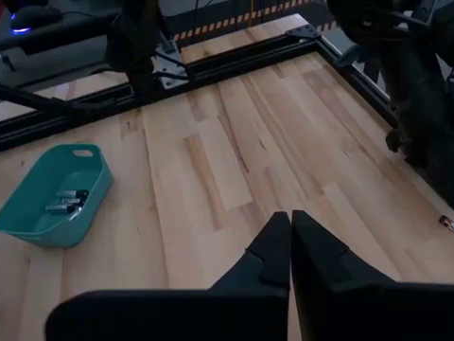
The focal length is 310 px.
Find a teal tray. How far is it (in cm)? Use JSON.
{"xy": [71, 169], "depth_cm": 50.2}
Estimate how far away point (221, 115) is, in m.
0.561
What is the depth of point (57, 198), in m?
0.479
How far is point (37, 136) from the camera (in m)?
0.583
